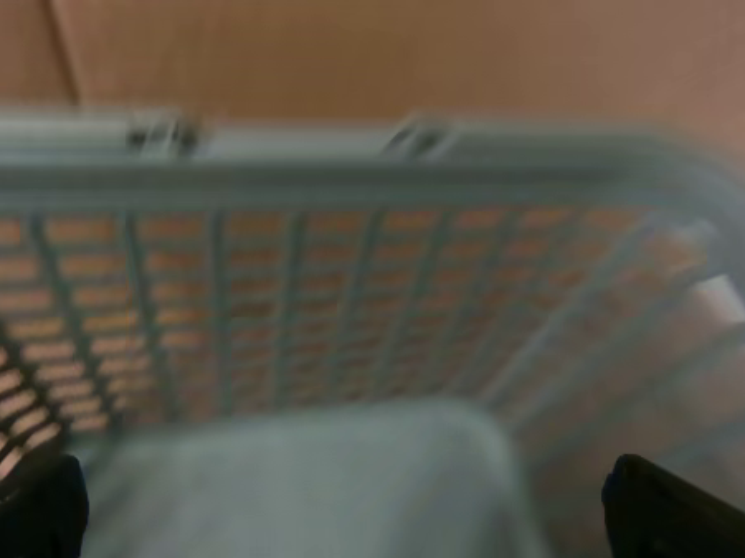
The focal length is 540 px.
Please say if the grey basket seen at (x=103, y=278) is on the left or right of the tool.
1. right
2. left
2.

Along the line the hand is pointing, how far ahead of the fingertips does the grey basket lie?
1. 279mm
2. 146mm
3. 535mm
2.

